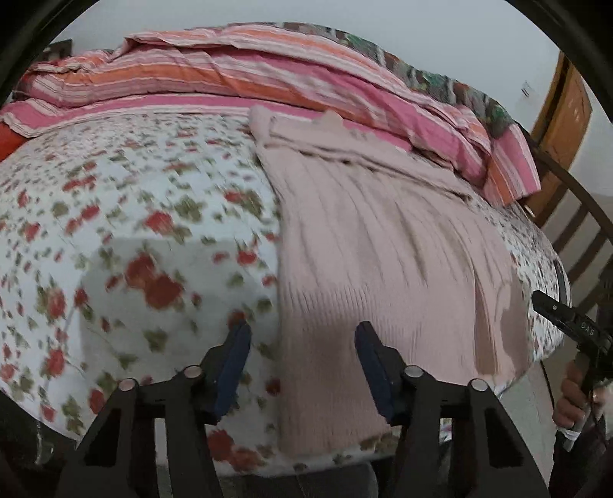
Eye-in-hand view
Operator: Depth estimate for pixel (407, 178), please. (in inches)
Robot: approx. 11.6 inches
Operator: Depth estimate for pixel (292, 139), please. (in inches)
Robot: approx. 10.2 inches
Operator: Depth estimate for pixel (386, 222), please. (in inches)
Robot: approx. 7.7 inches
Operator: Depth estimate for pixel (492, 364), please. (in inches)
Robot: approx. 6.0 inches
